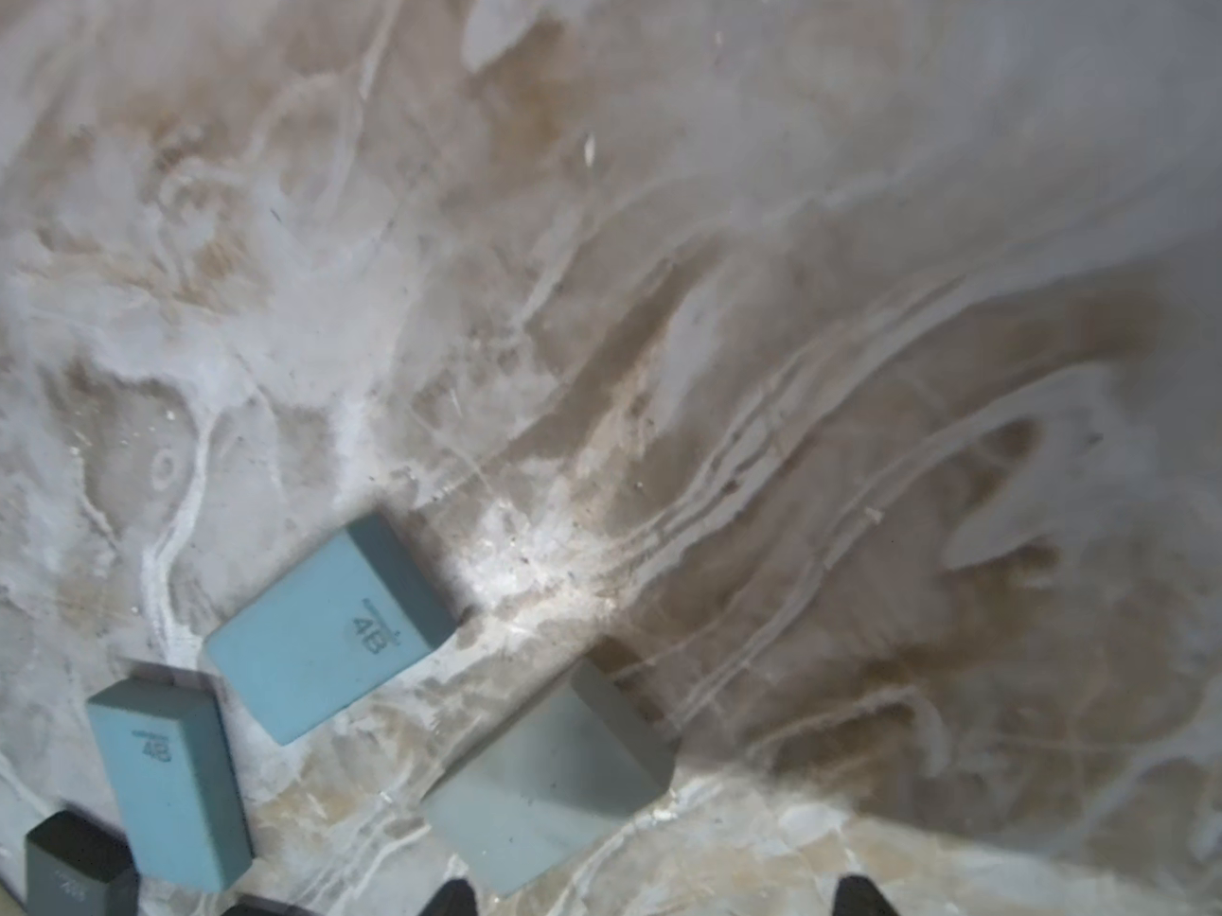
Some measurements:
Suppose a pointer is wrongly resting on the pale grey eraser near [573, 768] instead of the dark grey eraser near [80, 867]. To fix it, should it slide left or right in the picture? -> Left.
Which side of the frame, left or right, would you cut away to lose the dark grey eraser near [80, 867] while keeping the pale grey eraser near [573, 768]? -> Left.
